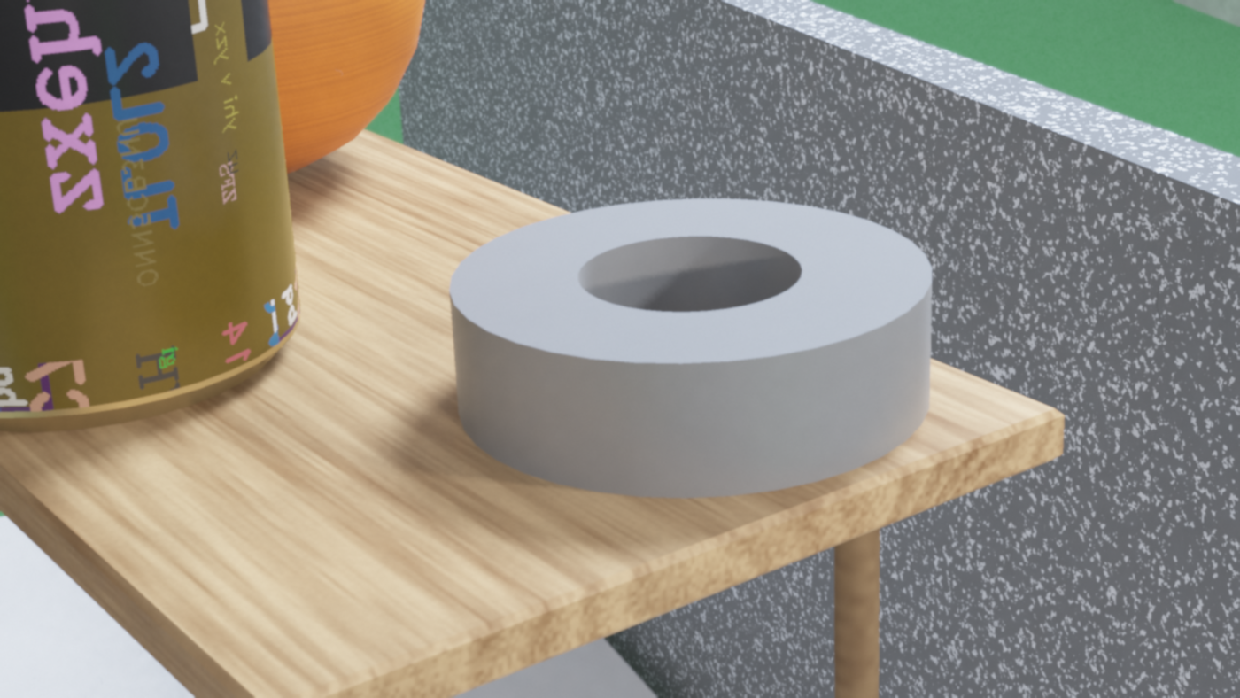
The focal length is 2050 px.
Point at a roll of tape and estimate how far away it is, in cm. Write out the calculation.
Location: (693, 373)
Edges: (453, 348), (930, 348)
Size in the image = 930 - 453 = 477 px
True size ≈ 6.6 cm
Depth = focal length · true size / size in the image = 2050 · 6.6 / 477 = 28.4 cm
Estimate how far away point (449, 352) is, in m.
0.319
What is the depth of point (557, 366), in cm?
26.6
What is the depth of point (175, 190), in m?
0.287
